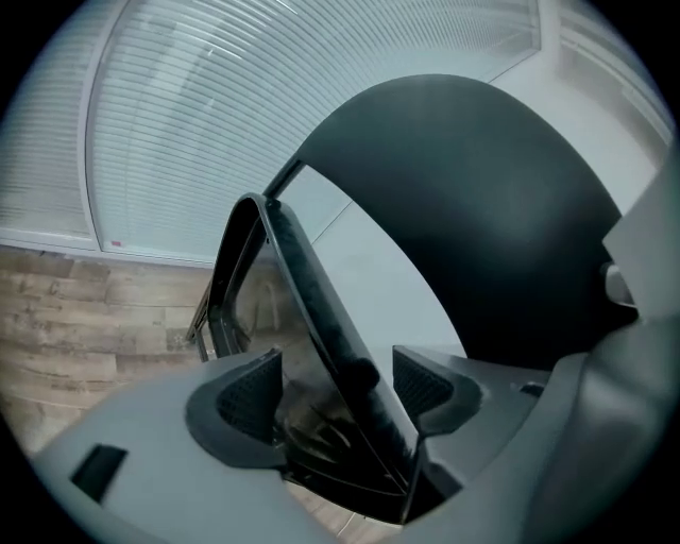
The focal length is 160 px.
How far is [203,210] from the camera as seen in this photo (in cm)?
51.1

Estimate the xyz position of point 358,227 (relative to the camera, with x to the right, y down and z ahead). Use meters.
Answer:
(0.106, -0.261, 0.950)

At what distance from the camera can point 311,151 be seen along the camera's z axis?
0.163 metres

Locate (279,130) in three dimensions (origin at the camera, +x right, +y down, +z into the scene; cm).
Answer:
(-20.4, -47.2, 41.6)

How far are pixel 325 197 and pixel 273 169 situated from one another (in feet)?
0.950

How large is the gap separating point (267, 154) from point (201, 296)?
2.342 ft

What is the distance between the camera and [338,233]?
3.404ft

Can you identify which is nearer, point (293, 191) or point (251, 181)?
point (251, 181)

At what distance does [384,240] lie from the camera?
81.7 cm

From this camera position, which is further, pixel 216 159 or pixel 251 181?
pixel 251 181

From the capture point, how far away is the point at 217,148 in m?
0.364

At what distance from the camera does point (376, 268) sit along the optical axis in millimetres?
873

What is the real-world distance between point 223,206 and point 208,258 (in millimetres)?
354

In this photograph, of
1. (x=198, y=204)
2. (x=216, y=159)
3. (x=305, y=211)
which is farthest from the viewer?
(x=305, y=211)

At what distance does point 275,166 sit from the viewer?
1.705 ft

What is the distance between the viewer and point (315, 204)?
2.506 feet

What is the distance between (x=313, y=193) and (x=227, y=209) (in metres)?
0.389

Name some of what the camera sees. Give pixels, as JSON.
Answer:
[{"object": "wide backrest", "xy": [477, 211]}]
